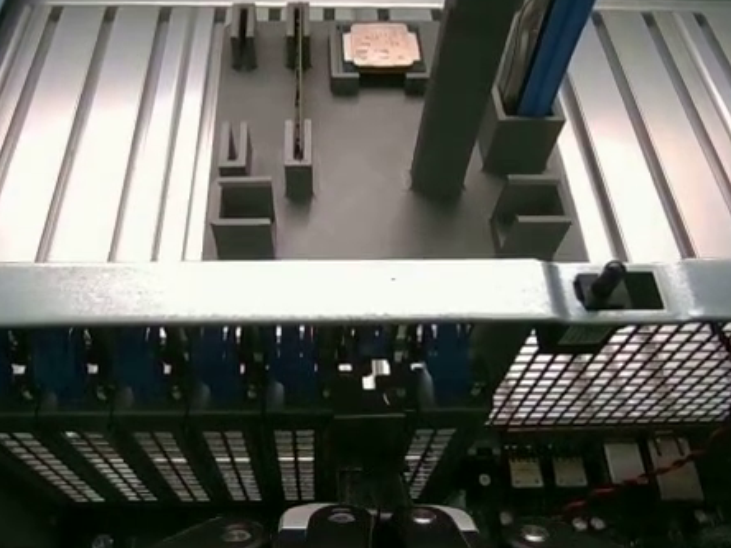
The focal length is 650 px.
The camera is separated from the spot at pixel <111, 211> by 37 cm.
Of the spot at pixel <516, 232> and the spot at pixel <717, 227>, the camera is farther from the spot at pixel <717, 227>.
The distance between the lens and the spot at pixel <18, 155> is 38 cm.
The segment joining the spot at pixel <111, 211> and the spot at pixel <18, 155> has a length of 8 cm.
